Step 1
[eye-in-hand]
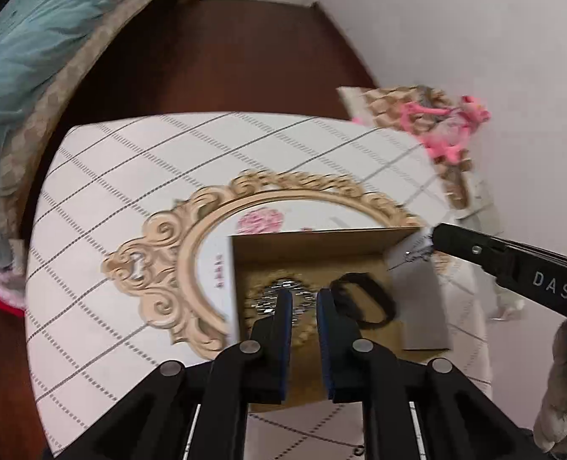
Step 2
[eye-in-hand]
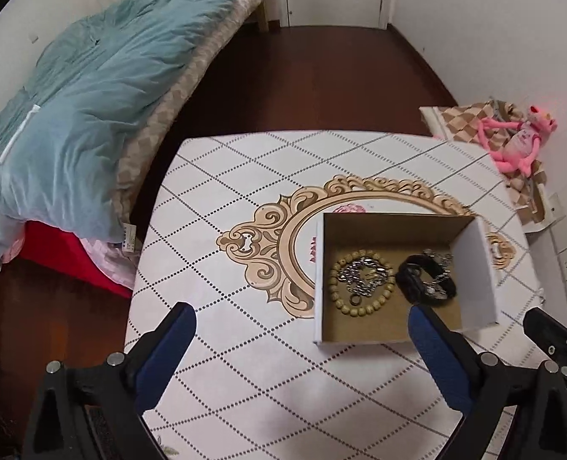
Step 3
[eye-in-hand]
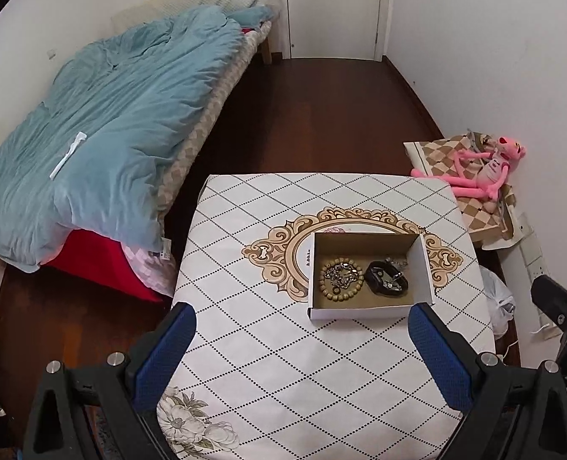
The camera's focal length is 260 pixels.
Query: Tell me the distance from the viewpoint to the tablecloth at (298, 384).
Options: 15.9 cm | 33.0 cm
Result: 33.0 cm
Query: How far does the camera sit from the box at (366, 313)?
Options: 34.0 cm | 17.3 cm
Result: 34.0 cm
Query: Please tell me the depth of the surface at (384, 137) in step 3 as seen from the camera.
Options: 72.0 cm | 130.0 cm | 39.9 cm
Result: 130.0 cm
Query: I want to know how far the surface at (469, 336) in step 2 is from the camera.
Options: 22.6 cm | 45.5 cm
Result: 22.6 cm
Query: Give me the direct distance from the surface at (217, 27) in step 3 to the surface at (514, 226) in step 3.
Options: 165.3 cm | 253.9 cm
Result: 165.3 cm
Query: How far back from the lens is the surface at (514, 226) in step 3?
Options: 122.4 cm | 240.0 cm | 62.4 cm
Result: 62.4 cm
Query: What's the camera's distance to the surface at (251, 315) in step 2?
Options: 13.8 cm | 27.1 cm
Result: 27.1 cm
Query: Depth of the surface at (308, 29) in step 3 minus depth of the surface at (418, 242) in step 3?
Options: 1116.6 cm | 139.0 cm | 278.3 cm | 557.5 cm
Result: 139.0 cm
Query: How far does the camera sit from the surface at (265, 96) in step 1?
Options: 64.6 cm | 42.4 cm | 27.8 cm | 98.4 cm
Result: 98.4 cm
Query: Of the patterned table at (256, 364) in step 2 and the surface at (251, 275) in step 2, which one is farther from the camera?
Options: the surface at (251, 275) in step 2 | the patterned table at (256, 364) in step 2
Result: the surface at (251, 275) in step 2
